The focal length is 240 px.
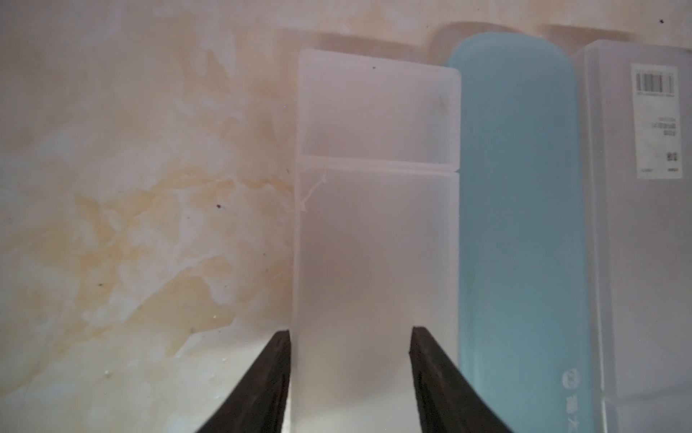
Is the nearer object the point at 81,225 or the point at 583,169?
the point at 81,225

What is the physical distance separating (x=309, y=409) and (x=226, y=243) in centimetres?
7.8

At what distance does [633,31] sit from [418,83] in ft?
0.538

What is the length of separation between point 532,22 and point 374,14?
0.323 feet

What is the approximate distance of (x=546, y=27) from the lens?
0.146 meters

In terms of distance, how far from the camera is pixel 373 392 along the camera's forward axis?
112 mm

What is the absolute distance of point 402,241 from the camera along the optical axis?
0.117 m

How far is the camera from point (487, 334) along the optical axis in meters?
0.116

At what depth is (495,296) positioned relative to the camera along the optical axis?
11.7cm

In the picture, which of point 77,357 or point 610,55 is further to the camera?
point 610,55

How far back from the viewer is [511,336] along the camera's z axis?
117mm

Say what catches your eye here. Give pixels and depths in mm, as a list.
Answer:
- frosted pencil case [377,225]: 115 mm
- table [131,225]: 102 mm

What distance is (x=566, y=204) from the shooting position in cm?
12.5

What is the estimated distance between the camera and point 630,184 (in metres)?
0.126

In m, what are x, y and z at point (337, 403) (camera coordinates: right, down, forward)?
(-0.005, 0.080, 0.109)

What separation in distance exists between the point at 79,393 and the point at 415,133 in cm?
17.7

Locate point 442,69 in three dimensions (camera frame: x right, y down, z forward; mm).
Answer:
(48, -68, 124)
